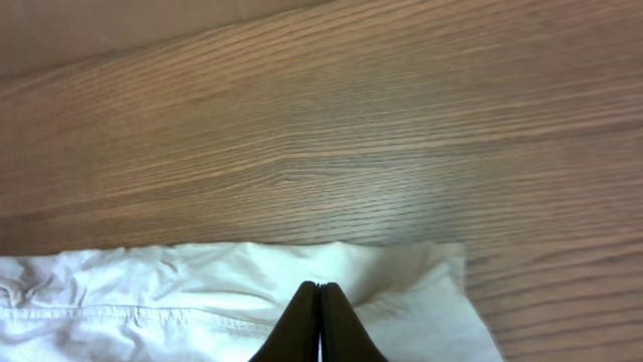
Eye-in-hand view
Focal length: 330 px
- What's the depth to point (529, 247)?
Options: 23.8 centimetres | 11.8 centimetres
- 23.8 centimetres
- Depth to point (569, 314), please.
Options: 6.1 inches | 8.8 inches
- 8.8 inches
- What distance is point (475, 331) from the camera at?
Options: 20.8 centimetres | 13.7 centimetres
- 20.8 centimetres
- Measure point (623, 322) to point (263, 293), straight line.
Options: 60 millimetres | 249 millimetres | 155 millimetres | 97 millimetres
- 249 millimetres
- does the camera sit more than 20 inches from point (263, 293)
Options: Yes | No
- No
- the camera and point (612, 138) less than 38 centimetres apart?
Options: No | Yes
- Yes
